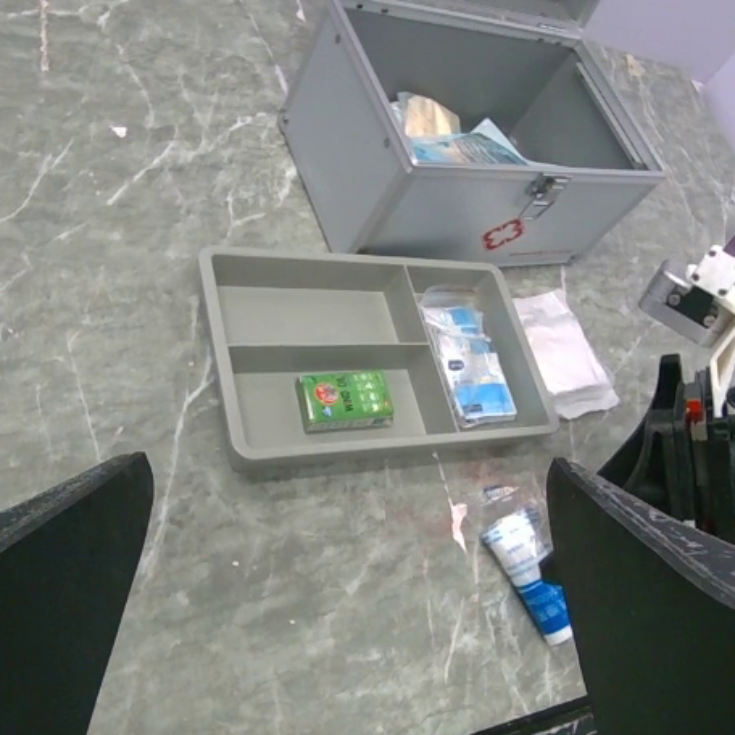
Tell me the actual length of the green box at <345, 398>. Report lengths in meters. Return JSON.
Answer:
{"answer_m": 0.058}
Find the depth of the blue-and-white tube at <511, 540>. Report lengths in meters. Return JSON.
Answer:
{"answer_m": 0.437}
How far into the scene is the green box at <345, 398>, counting from the camera? Report lengths in meters. Return JSON.
Answer:
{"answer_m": 0.438}
What is the true 3D distance from the green box at <345, 398> to the blue-and-white tube at <511, 540>? Report lengths in meters. Return JSON.
Answer:
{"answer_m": 0.137}
Check whether the width of the green box at <345, 398> is under 0.08 meters. Return JSON.
Answer:
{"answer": true}
